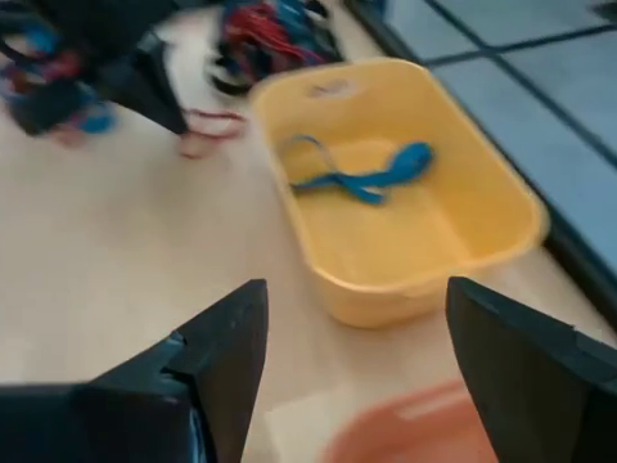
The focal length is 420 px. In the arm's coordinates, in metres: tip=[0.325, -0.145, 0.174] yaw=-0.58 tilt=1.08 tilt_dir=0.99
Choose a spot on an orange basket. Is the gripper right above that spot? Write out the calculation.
Orange basket: pixel (420, 428)
Where the gripper would land: (328, 462)
Gap right in the picture ≈ 0.048 m
Gap up in the picture ≈ 0.009 m
Picture right, in the arm's axes = (cos(yaw), sin(yaw)) = (cos(-0.58), sin(-0.58)) = (0.836, -0.548)
Picture up, in the arm's axes = (-sin(yaw), cos(yaw)) = (0.548, 0.836)
Move = gap right × picture right + gap up × picture up = 0.048 × (0.836, -0.548) + 0.009 × (0.548, 0.836) = (0.045, -0.019) m
New position = tip + move = (0.325, -0.145) + (0.045, -0.019) = (0.370, -0.164) m
Length of the move = √(0.045² + (-0.019)²) = 0.049 m
Lined up (within 0.02 m)? 0.049 ≥ 0.02, so no
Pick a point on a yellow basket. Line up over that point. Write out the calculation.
Yellow basket: pixel (460, 219)
Where the gripper would land: (328, 462)
Gap right in the picture ≈ 0.107 m
Gap up in the picture ≈ 0.166 m
Picture right, in the arm's axes = (cos(yaw), sin(yaw)) = (cos(-0.58), sin(-0.58)) = (0.836, -0.548)
Picture up, in the arm's axes = (-sin(yaw), cos(yaw)) = (0.548, 0.836)
Move = gap right × picture right + gap up × picture up = 0.107 × (0.836, -0.548) + 0.166 × (0.548, 0.836) = (0.180, 0.080) m
New position = tip + move = (0.325, -0.145) + (0.180, 0.080) = (0.505, -0.065) m
Length of the move = √(0.180² + 0.080²) = 0.197 m
Already lined up (within 0.02 m)? 0.197 ≥ 0.02, so no
